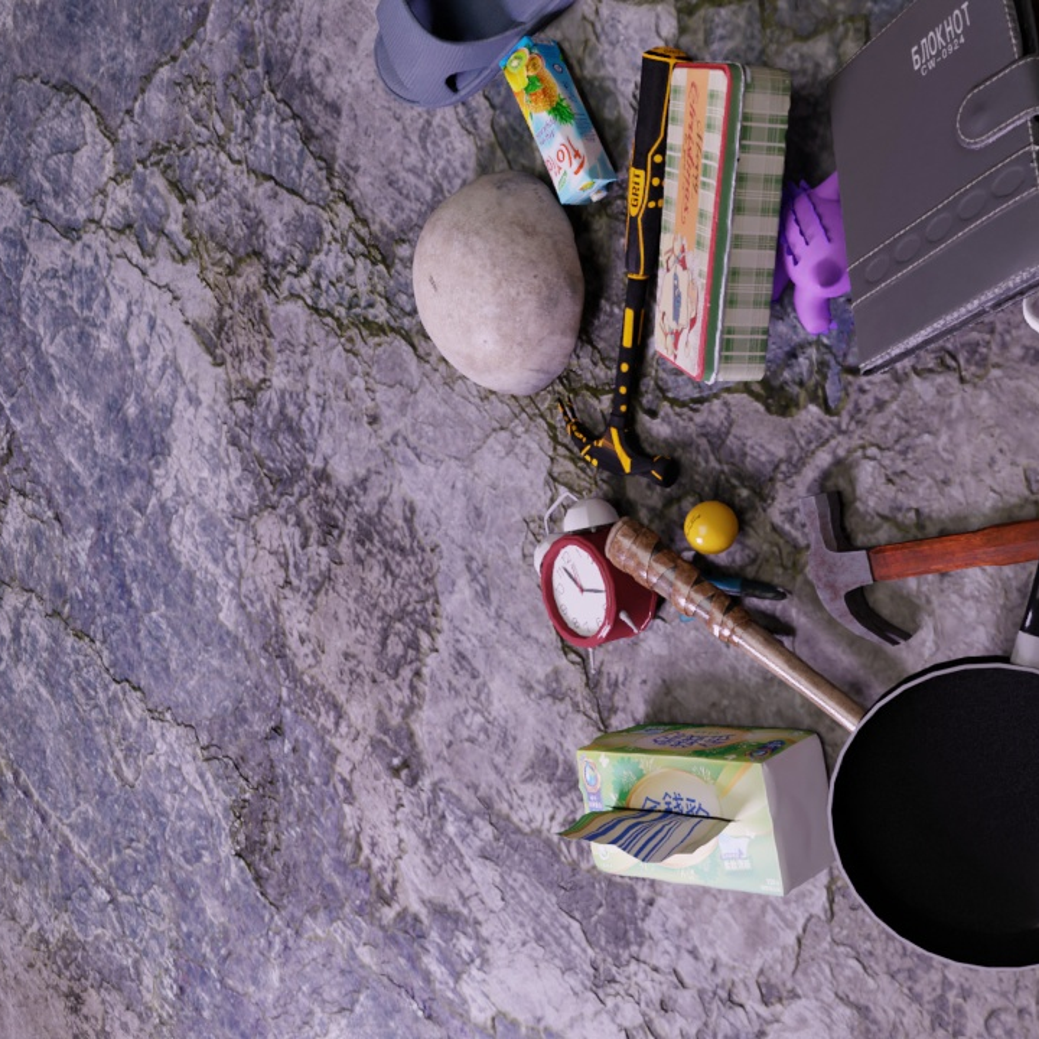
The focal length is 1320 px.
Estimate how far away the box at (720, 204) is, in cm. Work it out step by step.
Edge pixels: (729, 62), (708, 383)
True size ≈ 21.8 cm
Apparent size = sqrt((729 - 708)^2 + (383 - 62)^2) = 322 px
Depth = focal length * true size / apparent size = 1320 * 21.8 / 322 = 89.4 cm
